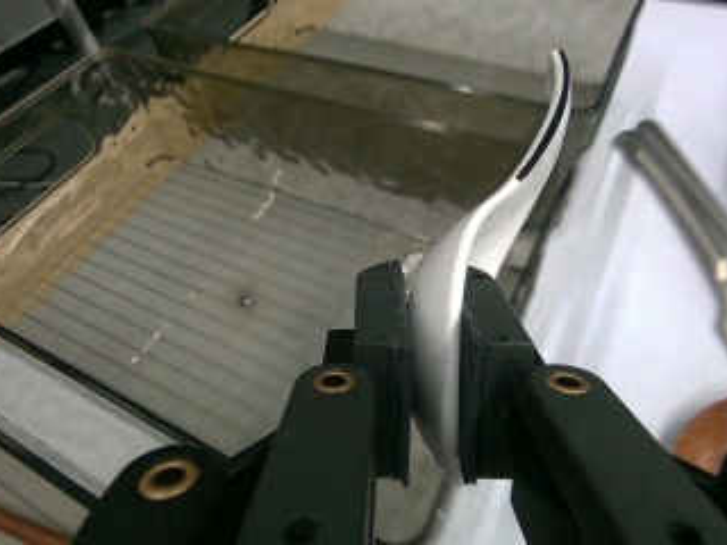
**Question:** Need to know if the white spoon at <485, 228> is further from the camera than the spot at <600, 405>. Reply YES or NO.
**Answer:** YES.

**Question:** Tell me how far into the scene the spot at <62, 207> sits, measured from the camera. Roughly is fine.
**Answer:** 11 inches.

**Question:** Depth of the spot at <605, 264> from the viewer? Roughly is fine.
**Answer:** 10 inches.

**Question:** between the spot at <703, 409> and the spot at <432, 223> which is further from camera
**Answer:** The spot at <432, 223>.

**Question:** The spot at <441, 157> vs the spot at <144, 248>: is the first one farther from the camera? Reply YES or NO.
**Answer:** NO.

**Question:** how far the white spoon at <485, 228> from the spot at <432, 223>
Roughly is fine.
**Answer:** 5 inches.

